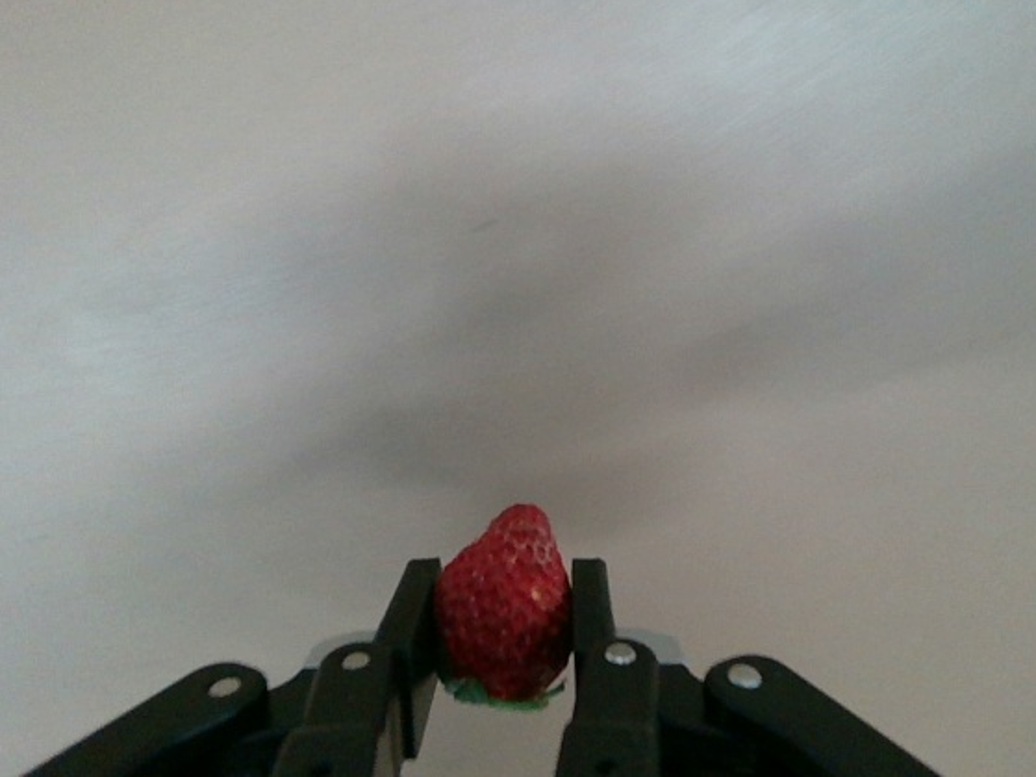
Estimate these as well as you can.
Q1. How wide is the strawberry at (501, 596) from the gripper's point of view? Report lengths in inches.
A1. 1.0

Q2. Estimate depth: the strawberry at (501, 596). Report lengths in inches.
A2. 5.4

